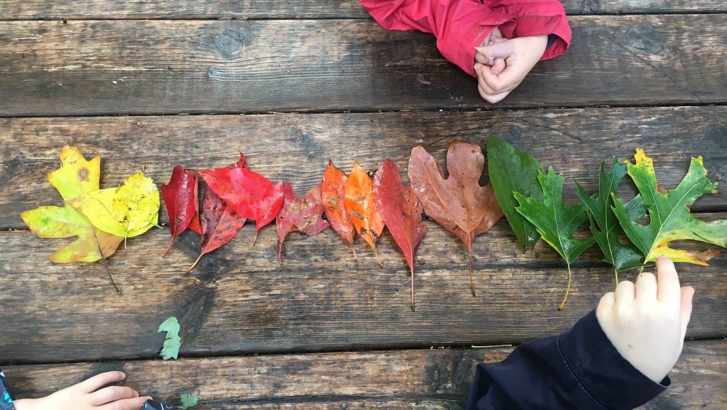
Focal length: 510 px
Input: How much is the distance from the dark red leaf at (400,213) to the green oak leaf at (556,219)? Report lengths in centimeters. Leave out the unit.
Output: 17.0
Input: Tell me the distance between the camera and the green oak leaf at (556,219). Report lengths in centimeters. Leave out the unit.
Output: 55.8
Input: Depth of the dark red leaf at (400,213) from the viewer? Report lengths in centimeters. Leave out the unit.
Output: 57.0
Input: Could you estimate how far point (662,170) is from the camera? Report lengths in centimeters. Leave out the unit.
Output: 60.1
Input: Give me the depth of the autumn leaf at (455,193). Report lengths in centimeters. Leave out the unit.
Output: 57.5
